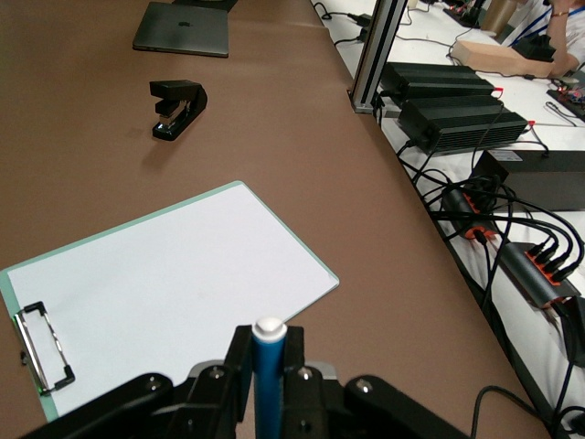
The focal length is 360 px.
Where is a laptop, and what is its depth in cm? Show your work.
Pixel: (171, 27)
Edge pixels: (139, 25), (228, 33)
Apparent span = sqrt((228 - 139)^2 + (33 - 25)^2) = 89 px
True span ≈ 21.2 cm
Distance from the camera = focal length * true span / apparent span = 360 * 21.2 / 89 = 85.8 cm
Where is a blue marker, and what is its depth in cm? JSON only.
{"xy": [269, 331], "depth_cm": 15.0}
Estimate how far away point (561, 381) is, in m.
0.40
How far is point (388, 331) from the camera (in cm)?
39.8
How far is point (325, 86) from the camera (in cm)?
80.7
